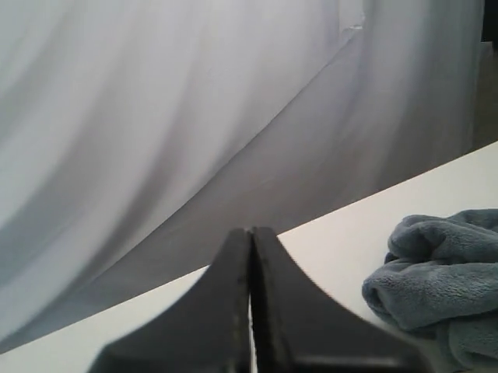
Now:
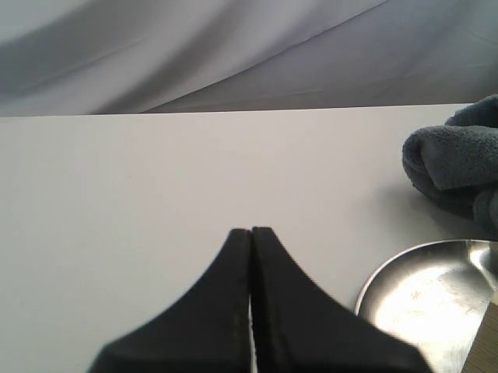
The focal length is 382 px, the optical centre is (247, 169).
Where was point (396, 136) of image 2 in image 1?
[356, 248]
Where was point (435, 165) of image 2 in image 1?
[394, 309]
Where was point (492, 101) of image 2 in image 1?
[418, 230]
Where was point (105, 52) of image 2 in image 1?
[73, 216]
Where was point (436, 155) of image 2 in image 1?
[391, 301]
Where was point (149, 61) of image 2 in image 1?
[115, 209]
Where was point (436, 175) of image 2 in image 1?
[398, 318]
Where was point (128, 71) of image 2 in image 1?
[100, 224]
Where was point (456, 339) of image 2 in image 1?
out of view
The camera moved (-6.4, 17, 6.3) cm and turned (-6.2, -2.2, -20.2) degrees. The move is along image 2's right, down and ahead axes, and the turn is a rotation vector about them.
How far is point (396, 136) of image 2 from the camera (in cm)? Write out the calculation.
In image 1: (356, 248)
Lens distortion: small
With the camera's turn undone = (356, 248) rotated by (6.2, 2.2, 20.2) degrees = (343, 242)
Shift in y = 242 − 136 = 106 px
Pixels from centre = 242 − 169 = 73 px
Depth = (focal length × move down − pixels from centre × move ahead) ÷ shift = (382 × 17 − 73 × 6.3) ÷ 106 = (6494 − 459.9) ÷ 106 = 6034.1 ÷ 106 = 56.9 cm
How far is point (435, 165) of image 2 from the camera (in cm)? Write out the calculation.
In image 1: (394, 309)
Lens distortion: small
With the camera's turn undone = (394, 309) rotated by (6.2, 2.2, 20.2) degrees = (355, 309)
Shift in y = 309 − 165 = 144 px
Pixels from centre = 309 − 169 = 140 px
Depth = (focal length × move down − pixels from centre × move ahead) ÷ shift = (382 × 17 − 140 × 6.3) ÷ 144 = (6494 − 882) ÷ 144 = 5612 ÷ 144 = 39.0 cm
